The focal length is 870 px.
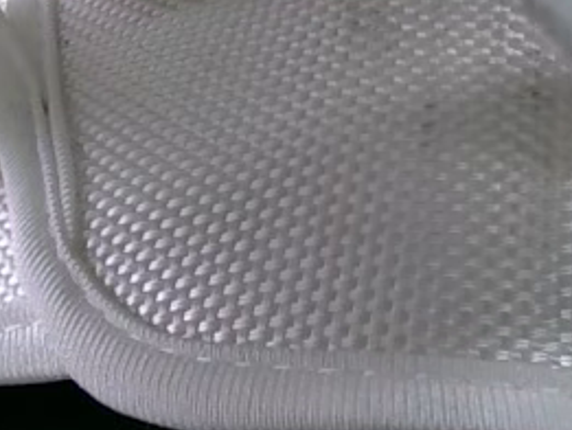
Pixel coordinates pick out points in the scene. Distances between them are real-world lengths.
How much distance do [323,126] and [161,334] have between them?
0.02m

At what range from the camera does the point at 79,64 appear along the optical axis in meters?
0.09

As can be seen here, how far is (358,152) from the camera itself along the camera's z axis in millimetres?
73

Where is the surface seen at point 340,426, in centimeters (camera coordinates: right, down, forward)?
(0.4, 1.5, 6.2)

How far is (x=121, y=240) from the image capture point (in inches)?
2.97

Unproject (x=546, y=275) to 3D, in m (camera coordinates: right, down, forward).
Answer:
(0.021, 0.005, 0.067)

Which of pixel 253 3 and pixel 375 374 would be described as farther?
pixel 253 3

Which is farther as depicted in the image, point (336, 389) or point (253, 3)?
point (253, 3)

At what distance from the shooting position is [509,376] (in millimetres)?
62

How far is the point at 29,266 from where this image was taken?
79 millimetres

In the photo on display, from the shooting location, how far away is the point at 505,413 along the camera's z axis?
61 mm

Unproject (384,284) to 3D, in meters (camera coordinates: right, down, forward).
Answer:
(0.008, 0.005, 0.066)

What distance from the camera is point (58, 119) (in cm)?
8.3

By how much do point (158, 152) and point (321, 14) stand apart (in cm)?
2.1

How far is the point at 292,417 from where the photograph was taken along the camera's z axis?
0.06m

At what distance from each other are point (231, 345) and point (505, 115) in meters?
0.03

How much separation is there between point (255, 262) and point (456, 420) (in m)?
0.02

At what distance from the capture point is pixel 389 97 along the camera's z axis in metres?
0.08

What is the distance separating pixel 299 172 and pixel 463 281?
1.7 centimetres
